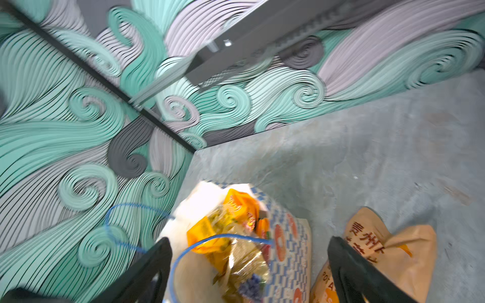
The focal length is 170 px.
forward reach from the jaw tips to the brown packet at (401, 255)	12.0 cm
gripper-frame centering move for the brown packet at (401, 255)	26.4 cm right / 19.7 cm down
